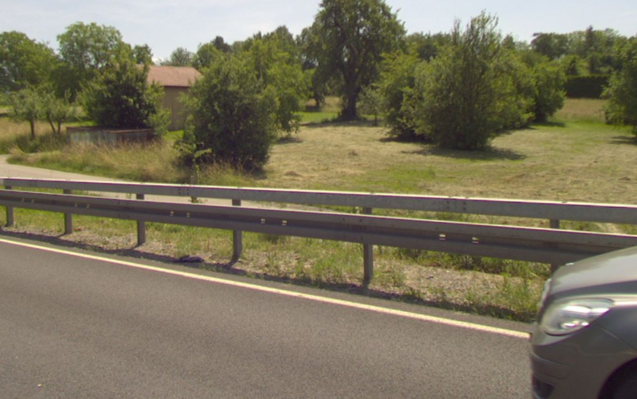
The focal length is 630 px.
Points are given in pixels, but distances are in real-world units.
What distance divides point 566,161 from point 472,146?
575 cm

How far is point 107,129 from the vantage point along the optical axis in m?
35.3

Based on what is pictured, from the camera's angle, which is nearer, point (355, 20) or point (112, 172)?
point (112, 172)

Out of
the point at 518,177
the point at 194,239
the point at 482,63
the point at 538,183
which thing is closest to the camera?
the point at 194,239

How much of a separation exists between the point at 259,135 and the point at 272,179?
8.46 ft

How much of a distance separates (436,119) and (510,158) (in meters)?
4.66

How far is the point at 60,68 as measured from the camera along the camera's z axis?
74704 mm

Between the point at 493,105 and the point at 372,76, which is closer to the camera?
the point at 493,105

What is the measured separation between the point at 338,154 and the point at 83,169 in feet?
50.1

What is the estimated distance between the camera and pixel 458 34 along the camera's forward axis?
126 feet

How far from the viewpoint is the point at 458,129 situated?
38.1 meters

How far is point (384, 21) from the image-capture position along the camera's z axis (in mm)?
73097

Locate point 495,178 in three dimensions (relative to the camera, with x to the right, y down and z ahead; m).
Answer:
(7.46, -0.92, 28.29)

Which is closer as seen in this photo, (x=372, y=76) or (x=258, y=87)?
(x=258, y=87)

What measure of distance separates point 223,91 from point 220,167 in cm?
329

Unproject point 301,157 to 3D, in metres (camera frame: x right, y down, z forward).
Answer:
(-1.01, -2.30, 35.95)

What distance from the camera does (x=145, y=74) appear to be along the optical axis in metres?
34.8

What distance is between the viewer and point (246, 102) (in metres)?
27.8

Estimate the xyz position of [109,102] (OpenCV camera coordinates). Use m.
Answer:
(-11.50, -5.18, 33.57)

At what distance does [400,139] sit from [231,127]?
20305 mm

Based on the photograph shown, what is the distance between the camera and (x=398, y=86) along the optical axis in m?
45.1

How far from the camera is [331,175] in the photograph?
28.5 meters

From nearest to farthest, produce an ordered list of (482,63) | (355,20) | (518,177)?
1. (518,177)
2. (482,63)
3. (355,20)
